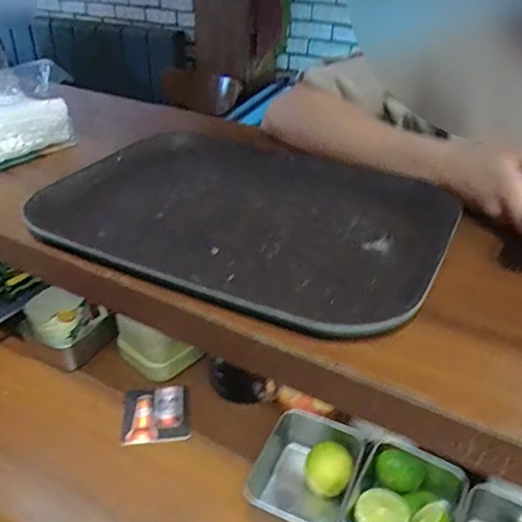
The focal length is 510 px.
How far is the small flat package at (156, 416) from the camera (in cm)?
69.3
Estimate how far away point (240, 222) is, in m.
0.451
